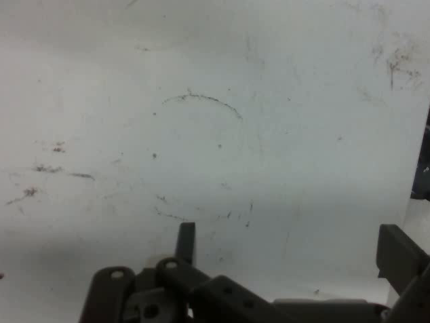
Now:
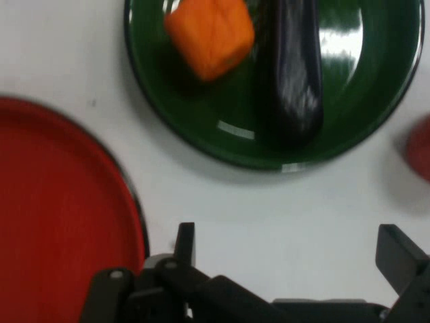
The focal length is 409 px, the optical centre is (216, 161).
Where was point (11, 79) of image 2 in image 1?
out of view
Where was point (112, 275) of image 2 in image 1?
on the gripper
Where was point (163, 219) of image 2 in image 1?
out of view
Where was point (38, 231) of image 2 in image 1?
out of view
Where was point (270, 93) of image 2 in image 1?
out of view
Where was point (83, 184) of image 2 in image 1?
out of view
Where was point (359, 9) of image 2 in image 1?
out of view
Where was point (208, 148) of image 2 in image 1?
out of view
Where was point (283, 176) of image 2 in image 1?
out of view
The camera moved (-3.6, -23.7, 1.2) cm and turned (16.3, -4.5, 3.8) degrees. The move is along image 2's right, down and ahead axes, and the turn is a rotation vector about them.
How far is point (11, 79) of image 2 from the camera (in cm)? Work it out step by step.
Same point in image 1: out of view, so can't triangulate
Depth by eye ≈ 33.4 cm
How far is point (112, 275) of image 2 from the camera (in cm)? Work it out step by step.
Same point in image 1: it moves with the camera, so can't triangulate
Depth by eye ≈ 12.2 cm
